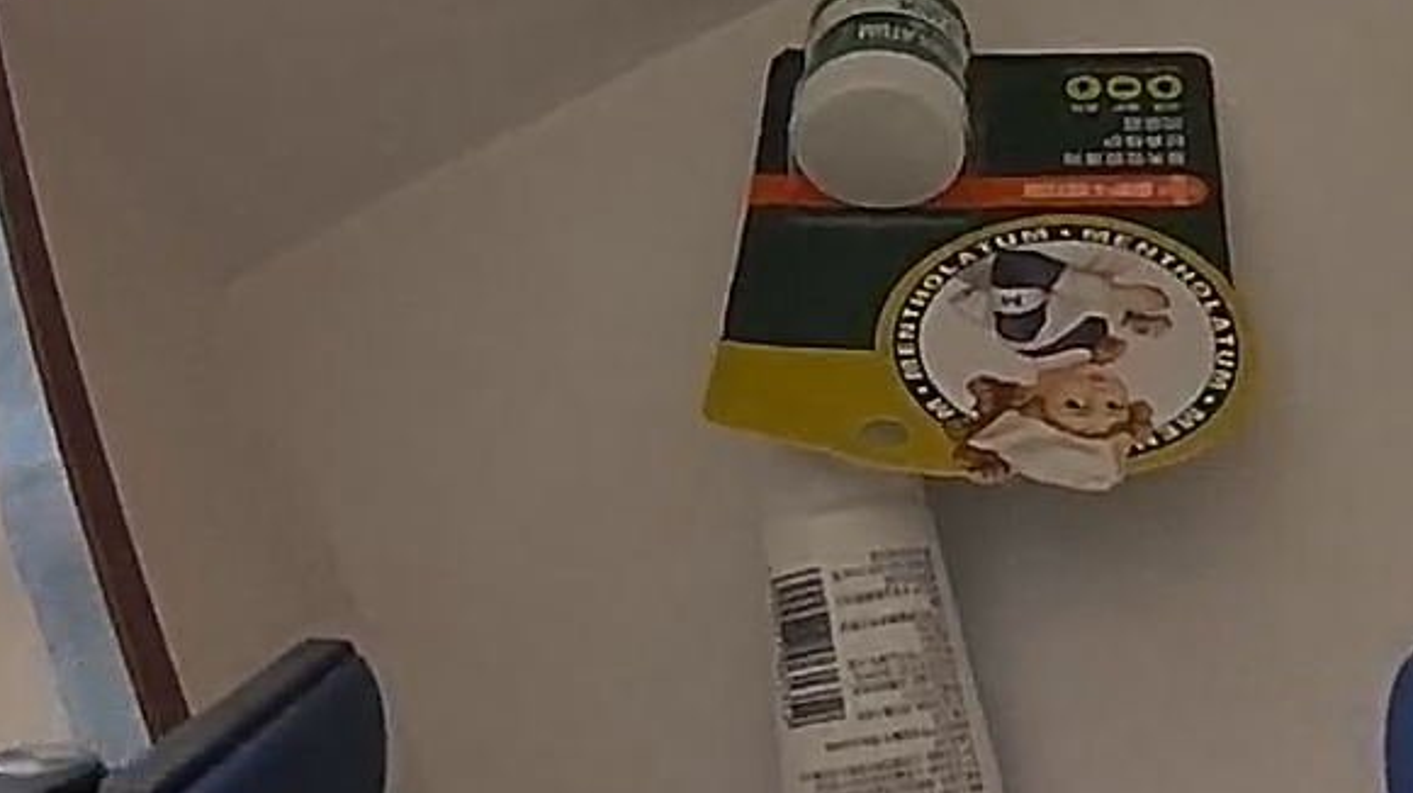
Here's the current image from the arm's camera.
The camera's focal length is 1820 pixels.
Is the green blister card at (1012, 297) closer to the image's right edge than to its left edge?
yes
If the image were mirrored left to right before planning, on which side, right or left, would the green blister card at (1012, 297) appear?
left
